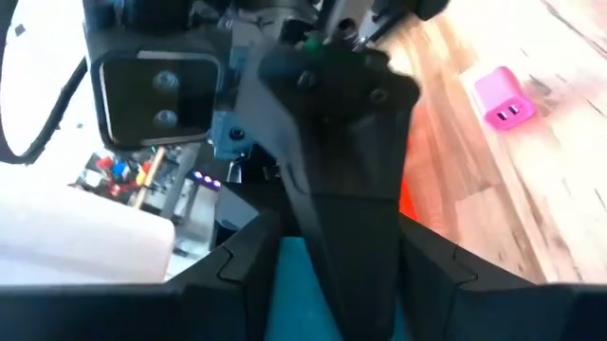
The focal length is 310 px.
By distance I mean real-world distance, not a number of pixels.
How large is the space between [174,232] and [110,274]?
0.254ft

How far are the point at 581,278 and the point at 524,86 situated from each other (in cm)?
15.8

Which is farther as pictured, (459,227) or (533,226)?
(459,227)

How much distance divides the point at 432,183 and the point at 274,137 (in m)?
0.246

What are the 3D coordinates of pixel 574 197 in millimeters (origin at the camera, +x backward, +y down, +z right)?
(-200, 16, 177)

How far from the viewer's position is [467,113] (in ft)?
0.970

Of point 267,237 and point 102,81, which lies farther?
point 102,81

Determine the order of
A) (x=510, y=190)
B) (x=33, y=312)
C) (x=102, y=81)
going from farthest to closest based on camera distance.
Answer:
(x=510, y=190)
(x=102, y=81)
(x=33, y=312)

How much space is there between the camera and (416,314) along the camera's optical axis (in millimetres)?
82

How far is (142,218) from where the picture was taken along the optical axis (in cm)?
31.5

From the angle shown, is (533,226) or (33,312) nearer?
(33,312)

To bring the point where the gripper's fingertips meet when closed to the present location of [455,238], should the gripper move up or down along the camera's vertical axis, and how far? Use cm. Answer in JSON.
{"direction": "down", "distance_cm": 3.6}

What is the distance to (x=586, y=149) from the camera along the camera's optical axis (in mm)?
205

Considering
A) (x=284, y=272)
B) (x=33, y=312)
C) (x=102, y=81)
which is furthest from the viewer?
(x=102, y=81)

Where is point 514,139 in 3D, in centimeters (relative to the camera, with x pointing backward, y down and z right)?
(-24.8, -2.7, 17.0)

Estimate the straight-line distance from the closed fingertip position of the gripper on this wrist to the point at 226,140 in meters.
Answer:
0.060

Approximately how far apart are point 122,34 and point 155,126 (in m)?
0.035

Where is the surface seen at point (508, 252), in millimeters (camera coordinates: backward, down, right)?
(-219, 57, 147)

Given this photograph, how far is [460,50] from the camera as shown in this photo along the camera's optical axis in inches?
13.14

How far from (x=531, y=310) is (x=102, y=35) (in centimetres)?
12.9

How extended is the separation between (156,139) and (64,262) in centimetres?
19.5

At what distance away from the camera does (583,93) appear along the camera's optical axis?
0.220 metres

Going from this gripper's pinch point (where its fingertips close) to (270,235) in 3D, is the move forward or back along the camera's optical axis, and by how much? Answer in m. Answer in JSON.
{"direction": "back", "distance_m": 0.026}

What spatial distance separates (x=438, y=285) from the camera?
7.1cm

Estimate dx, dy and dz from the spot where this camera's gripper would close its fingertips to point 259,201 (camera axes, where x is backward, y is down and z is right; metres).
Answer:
(-0.010, -0.008, -0.028)

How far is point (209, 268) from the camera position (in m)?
0.064

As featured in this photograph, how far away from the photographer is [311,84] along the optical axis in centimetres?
8.7
